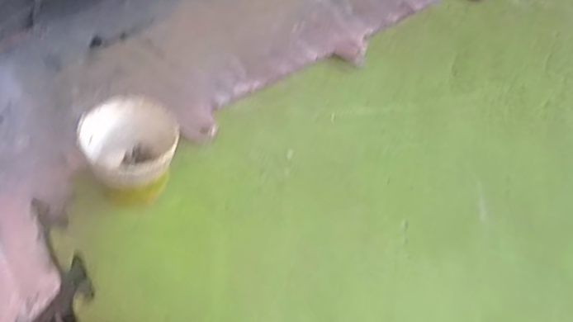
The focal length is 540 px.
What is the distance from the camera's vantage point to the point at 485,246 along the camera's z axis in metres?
0.644

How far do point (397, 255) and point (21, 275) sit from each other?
39.9cm

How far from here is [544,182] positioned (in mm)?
696

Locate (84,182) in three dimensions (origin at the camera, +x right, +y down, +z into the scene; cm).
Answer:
(-21.4, 2.2, 56.9)

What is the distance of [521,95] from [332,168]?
311 millimetres

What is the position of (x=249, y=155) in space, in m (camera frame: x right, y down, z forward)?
(-0.044, -0.006, 0.641)

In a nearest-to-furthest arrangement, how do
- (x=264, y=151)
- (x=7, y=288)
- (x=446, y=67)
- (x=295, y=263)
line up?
(x=7, y=288), (x=295, y=263), (x=264, y=151), (x=446, y=67)

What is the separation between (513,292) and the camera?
62.6 centimetres

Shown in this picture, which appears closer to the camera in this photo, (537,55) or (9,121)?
(9,121)

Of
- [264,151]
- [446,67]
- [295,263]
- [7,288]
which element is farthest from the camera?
[446,67]

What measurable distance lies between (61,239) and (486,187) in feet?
1.666

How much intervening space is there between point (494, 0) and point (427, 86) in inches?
8.43

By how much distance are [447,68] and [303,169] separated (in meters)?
0.284

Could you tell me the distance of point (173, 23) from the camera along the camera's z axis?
29.18 inches

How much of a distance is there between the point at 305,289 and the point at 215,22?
0.393m

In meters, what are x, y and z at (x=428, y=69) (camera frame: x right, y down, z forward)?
(0.203, -0.131, 0.772)

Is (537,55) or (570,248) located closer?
(570,248)

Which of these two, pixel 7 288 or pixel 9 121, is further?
pixel 9 121

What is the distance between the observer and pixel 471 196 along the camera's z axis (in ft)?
2.236

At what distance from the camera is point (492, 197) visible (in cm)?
68.3

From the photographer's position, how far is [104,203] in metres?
0.557

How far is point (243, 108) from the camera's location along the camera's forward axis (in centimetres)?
67.2

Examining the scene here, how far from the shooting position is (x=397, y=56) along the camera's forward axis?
30.42 inches
